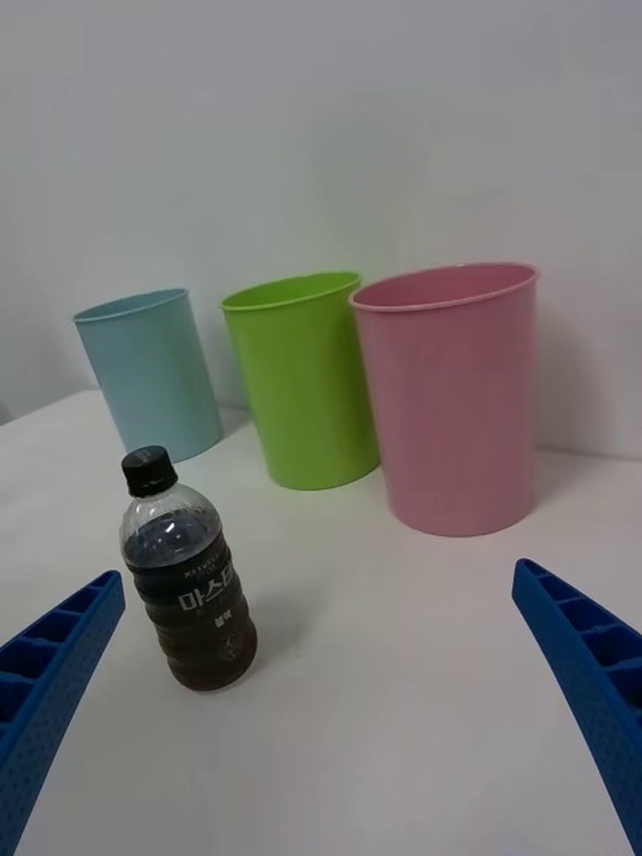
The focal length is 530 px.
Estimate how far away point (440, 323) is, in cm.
40.2
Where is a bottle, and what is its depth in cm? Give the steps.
Position in the image: (177, 551)
Edge pixels: (135, 582), (229, 552)
Span in the image = sqrt((229 - 135)**2 + (582 - 552)**2) = 99 px
Physical span ~ 6.5 cm
Distance from the camera = focal length * physical span / span in the image = 530 * 6.5 / 99 = 34.8 cm
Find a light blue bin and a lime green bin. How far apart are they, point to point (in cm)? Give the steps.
Light blue bin: at (153, 369), depth ~ 70.0 cm
Lime green bin: at (300, 357), depth ~ 54.8 cm
Offset across the image ~ 20.0 cm
Depth offset = 70.0 - 54.8 = 15.2 cm
Distance = sqrt(offset across the image**2 + depth offset**2) = sqrt(20.0**2 + 15.2**2) = 25.1 cm
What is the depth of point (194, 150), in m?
0.712
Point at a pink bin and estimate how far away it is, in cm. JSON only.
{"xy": [451, 379], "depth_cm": 42.8}
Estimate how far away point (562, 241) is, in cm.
50.1
